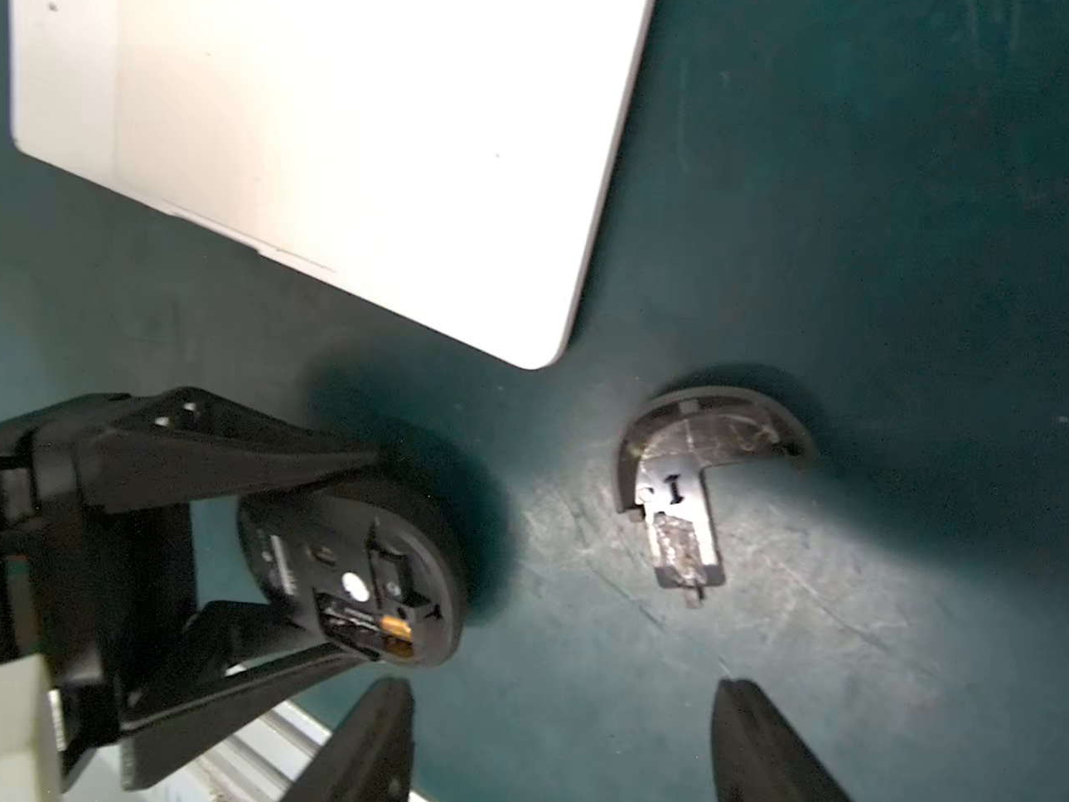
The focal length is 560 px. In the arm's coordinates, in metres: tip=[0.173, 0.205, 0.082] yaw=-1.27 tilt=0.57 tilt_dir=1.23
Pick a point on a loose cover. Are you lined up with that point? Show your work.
Loose cover: at (684, 464)
Going straight down, the gripper lands at: (667, 555)
Gap right in the image ≈ 0.004 m
Gap up in the image ≈ 0.025 m
Image right, in the arm's axes = (cos(yaw), sin(yaw)) = (cos(-1.27), sin(-1.27)) = (0.296, -0.955)
Image up, in the arm's axes = (-sin(yaw), cos(yaw)) = (0.955, 0.296)
Move = gap right · image right + gap up · image up = 0.004 · (0.296, -0.955) + 0.025 · (0.955, 0.296) = (0.025, 0.004) m
Target = tip + move = (0.173, 0.205) + (0.025, 0.004) = (0.198, 0.209) m
Distance to move = √(0.025² + 0.004²) = 0.025 m
Lined up (within 0.02 m)? 0.025 ≥ 0.02, so no
